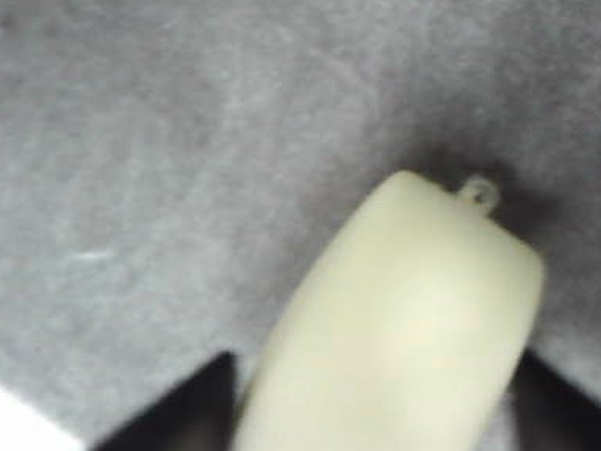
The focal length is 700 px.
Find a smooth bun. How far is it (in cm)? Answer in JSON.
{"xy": [396, 354], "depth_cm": 10.4}
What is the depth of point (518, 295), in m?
0.106
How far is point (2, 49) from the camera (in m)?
0.142
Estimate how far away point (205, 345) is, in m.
0.147
